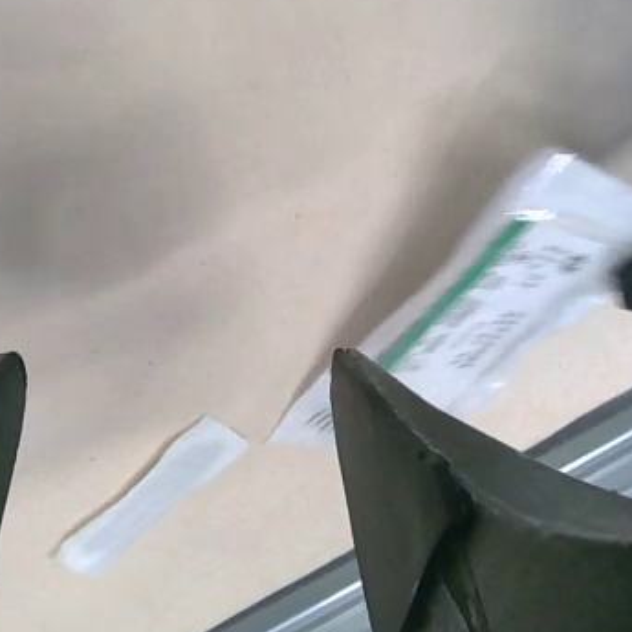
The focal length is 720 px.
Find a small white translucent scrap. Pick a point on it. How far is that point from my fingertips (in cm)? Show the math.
Where the fingertips would meet: at (179, 360), depth ≈ 14.8 cm
Small white translucent scrap: at (209, 446), depth ≈ 22.2 cm
Ahead = object depth − fingertip depth = 22.2 − 14.8 = 7.4 cm
Right of the fingertips ≈ 0.5 cm
Down from the fingertips ≈ 3.9 cm
Straight-line distance = √(ahead² + right² + down²) = √(7.4² + 0.5² + 3.9²) = 8.4 cm
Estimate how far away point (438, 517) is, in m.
0.08
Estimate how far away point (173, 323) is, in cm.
19.6
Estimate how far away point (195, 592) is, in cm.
25.9
